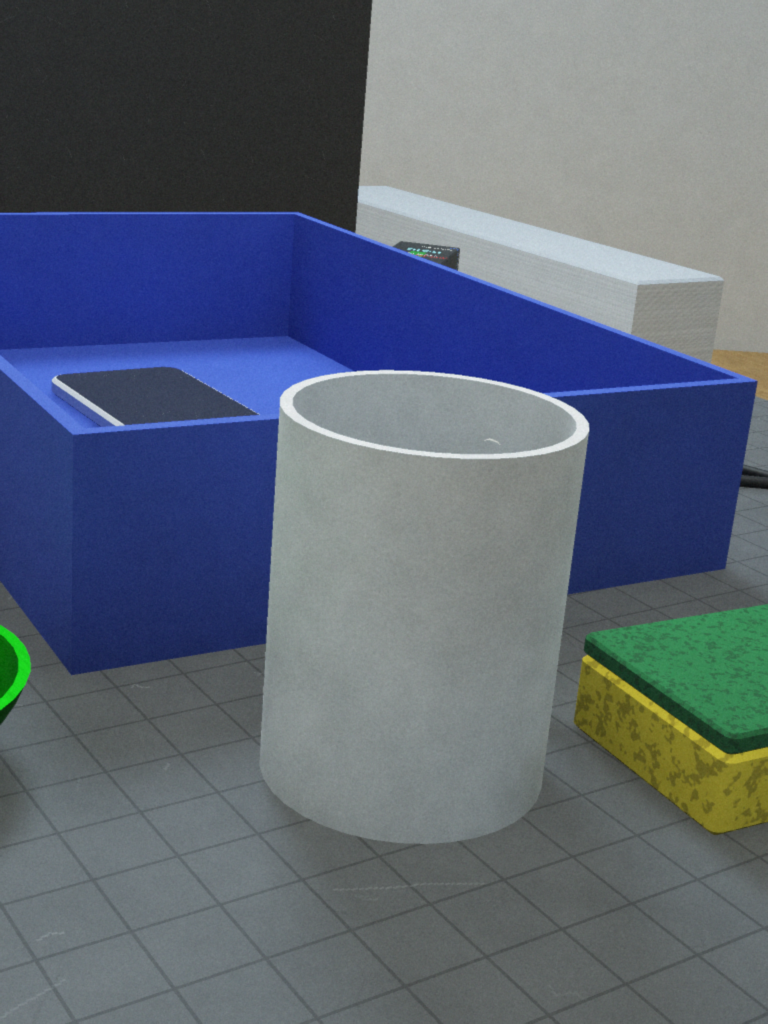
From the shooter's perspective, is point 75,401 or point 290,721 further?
point 75,401

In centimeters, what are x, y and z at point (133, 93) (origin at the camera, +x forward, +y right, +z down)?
(102.7, -17.9, -29.9)

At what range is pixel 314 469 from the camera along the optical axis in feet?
1.106

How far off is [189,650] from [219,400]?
0.834 ft

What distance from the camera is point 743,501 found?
0.636m

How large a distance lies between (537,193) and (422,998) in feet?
12.587

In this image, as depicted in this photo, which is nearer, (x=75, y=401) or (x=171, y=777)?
(x=171, y=777)

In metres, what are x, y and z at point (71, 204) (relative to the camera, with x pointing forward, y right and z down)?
(1.028, -0.224, -0.220)

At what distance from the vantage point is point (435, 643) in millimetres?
339

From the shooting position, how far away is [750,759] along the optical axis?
36.6 centimetres

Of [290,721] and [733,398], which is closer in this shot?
[290,721]

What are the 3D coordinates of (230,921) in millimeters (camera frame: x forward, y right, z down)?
(322, -34, 92)

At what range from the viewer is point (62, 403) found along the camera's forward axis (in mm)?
684

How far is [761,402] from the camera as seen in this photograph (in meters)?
0.806

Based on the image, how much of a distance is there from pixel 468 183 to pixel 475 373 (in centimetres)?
339.4

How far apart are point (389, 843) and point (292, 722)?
1.51 inches

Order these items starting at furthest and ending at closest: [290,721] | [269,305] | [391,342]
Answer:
[269,305] > [391,342] > [290,721]

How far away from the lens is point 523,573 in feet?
1.118

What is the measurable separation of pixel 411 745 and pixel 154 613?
11.9cm

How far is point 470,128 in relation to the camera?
3.916m

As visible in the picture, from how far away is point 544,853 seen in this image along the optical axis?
1.175 ft

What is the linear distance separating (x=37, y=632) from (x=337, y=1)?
0.770 metres

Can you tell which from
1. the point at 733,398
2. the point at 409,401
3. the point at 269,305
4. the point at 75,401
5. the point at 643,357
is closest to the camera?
the point at 409,401
